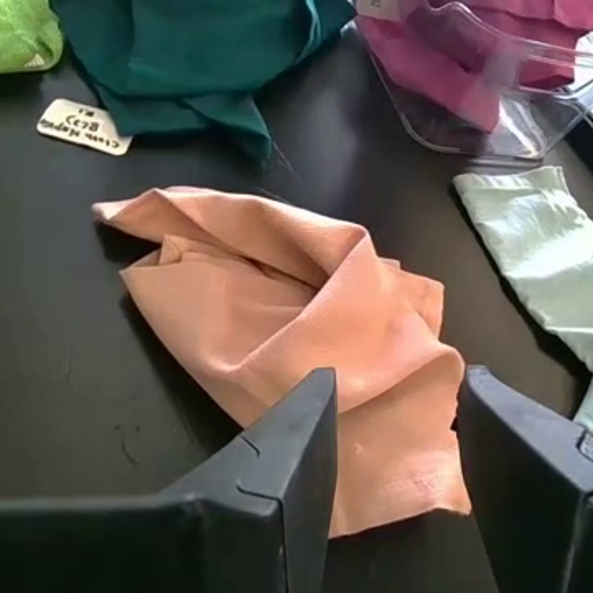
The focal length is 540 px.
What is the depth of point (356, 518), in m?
0.21
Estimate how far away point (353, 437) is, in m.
0.23
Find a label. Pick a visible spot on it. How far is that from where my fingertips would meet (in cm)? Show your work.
Where the fingertips would meet: at (403, 392), depth ≈ 10.9 cm
Label: at (83, 126), depth ≈ 31.3 cm
Ahead = object depth − fingertip depth = 31.3 − 10.9 = 20.4 cm
Right of the fingertips ≈ -16.8 cm
Down from the fingertips ≈ -12.1 cm
Total distance = √(ahead² + right² + down²) = √(20.4² + (-16.8)² + (-12.1)²) = 29.1 cm
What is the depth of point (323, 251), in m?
0.25
